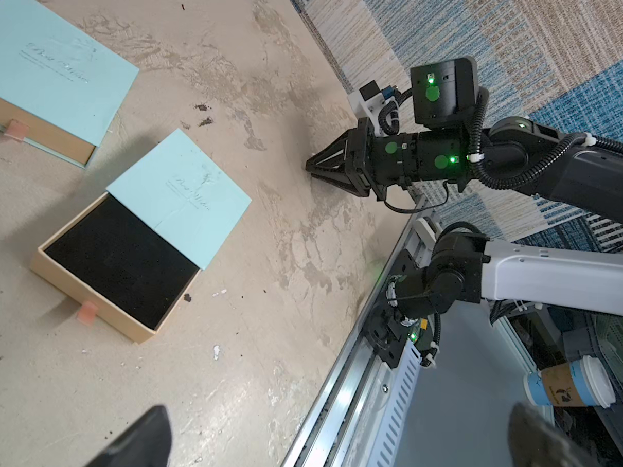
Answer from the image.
Operator: The mint jewelry box @ x=23, y=73 to the left of the fingertips?
Robot: Yes.
Operator: Would the gripper fingertips overshoot the mint jewelry box @ x=23, y=73 given a forward move of 10 cm?
Robot: No.
